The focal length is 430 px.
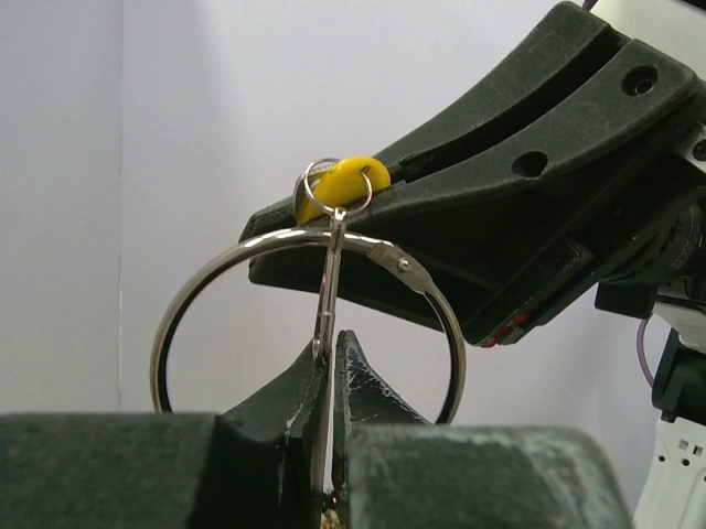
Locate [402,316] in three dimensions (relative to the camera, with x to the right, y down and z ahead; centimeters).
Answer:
(1.4, 1.6, 14.2)

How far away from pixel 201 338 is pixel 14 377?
0.269m

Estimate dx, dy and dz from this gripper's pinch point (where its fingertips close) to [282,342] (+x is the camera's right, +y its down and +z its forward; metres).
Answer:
(-0.122, 0.103, 0.593)

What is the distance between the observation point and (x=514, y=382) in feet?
2.151

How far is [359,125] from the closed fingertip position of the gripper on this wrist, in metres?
0.579

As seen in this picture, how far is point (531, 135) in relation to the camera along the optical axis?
0.117 m

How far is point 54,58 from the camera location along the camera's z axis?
24.65 inches

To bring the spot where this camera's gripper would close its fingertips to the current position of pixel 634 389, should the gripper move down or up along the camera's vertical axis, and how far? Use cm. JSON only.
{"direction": "down", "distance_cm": 15.2}

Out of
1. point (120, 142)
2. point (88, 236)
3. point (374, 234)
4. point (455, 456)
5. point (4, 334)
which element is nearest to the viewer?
point (455, 456)

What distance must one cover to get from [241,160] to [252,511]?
72.8 cm

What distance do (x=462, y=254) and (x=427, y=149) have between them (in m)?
0.034

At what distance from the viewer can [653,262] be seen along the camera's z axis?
0.179 metres

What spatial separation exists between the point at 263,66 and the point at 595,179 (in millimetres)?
686

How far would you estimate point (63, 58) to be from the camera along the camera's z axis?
2.100 ft

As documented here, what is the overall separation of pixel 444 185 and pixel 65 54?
30.19 inches

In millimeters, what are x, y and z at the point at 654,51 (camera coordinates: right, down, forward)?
(75, -55, 108)

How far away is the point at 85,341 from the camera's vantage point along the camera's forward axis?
0.737 meters

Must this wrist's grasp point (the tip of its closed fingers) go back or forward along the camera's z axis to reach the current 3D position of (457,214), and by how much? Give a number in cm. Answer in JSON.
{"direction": "back", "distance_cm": 2.3}

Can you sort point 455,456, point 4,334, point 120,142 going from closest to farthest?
point 455,456, point 4,334, point 120,142

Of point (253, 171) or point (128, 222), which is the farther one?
point (128, 222)

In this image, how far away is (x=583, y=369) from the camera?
633 mm

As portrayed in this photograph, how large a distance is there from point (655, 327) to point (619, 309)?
0.466 meters

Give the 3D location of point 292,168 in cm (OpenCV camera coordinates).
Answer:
(-10.7, -16.4, 70.2)

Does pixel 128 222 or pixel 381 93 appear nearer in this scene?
pixel 381 93

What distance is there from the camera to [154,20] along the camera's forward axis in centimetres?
72.7

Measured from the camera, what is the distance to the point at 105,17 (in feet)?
2.312

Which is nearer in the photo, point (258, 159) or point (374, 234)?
point (374, 234)
